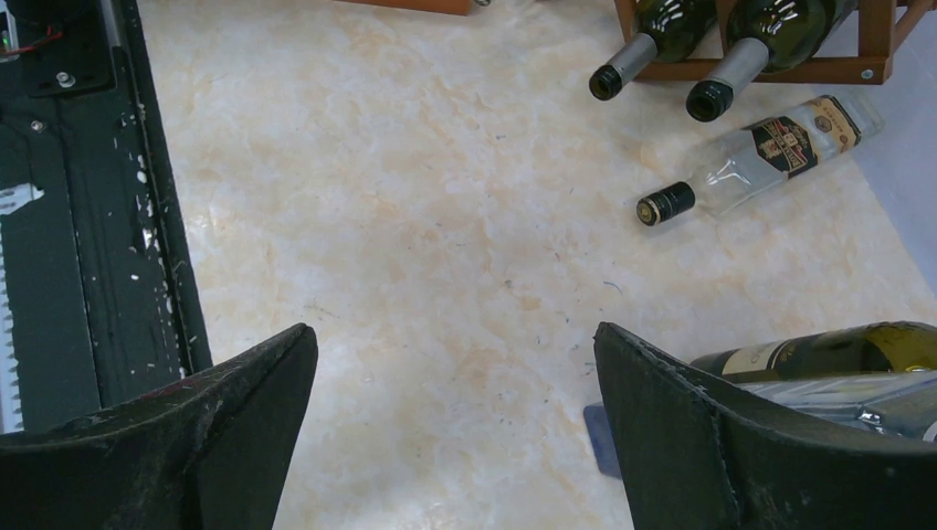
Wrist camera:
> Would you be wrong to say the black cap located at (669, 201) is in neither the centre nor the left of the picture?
no
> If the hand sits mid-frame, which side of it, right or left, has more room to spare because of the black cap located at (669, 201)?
left
